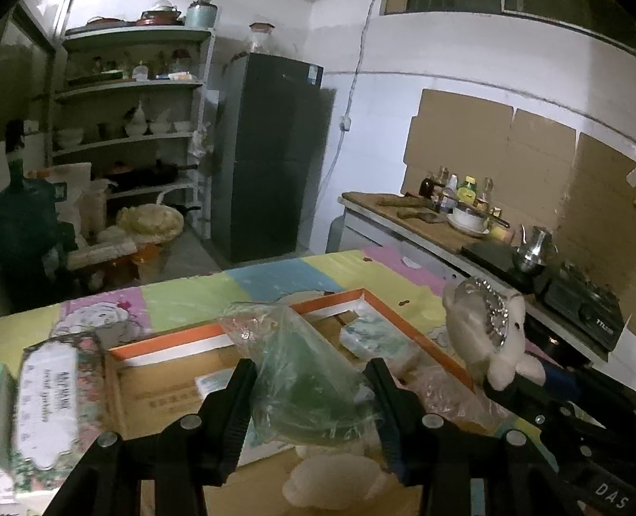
Looking at this photo, what's the depth of the spot at (364,383)?
=> 0.3 feet
Estimate the distance between the camera and the spot at (145,352).
=> 0.7 feet
I'd like the distance from the camera to the spot at (468,101).
=> 3.9 feet
How far into the scene is the spot at (450,96), counting from the camera?
=> 4.2 feet
Figure out the depth difference between the spot at (327,214) and the closer spot at (329,513)
=> 6.9 feet
